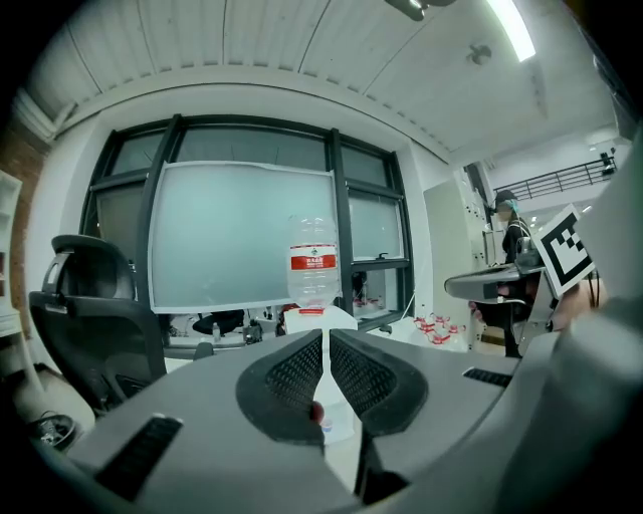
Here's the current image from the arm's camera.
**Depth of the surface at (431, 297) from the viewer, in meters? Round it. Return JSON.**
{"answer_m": 1.38}

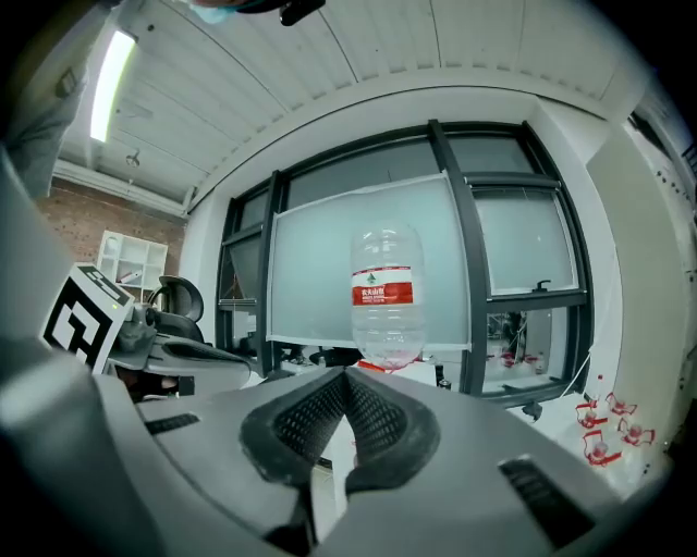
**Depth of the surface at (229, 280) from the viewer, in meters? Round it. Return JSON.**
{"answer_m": 1.77}

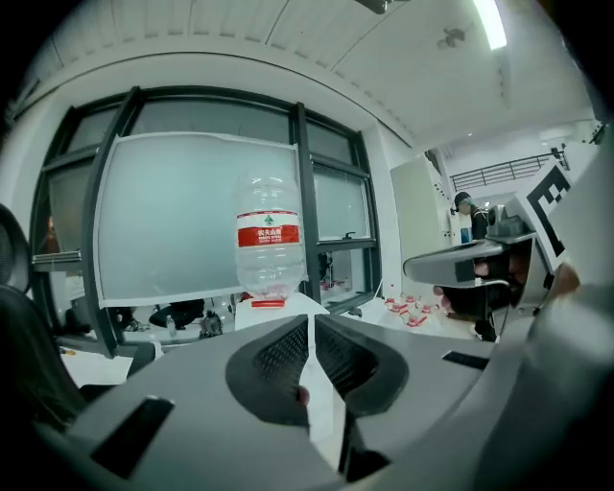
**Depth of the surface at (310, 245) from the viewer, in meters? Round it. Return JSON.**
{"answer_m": 1.13}

